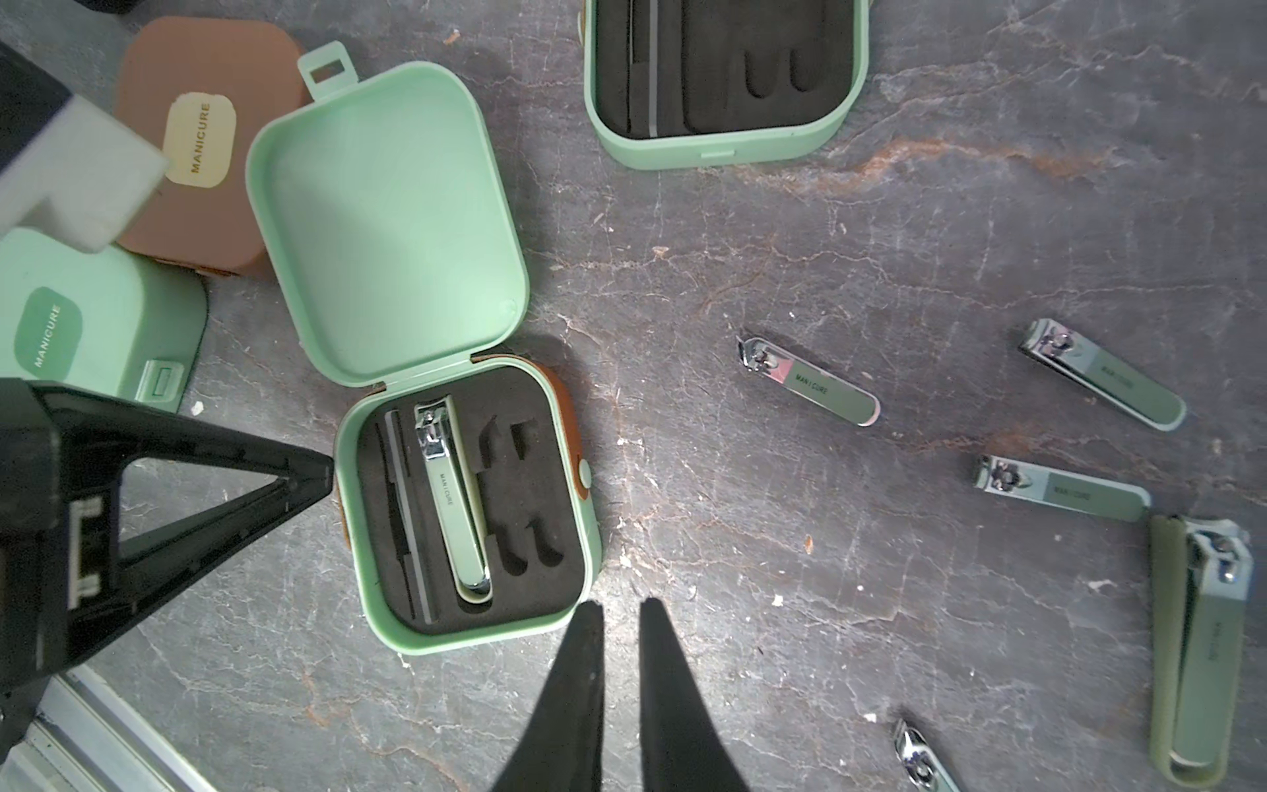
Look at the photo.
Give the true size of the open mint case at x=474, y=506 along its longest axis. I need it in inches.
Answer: 10.1 in.
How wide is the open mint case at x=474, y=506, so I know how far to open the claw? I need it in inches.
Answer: 4.0 in.
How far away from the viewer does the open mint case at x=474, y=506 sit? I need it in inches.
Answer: 7.9 in.
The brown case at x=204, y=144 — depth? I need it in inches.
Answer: 8.2 in.
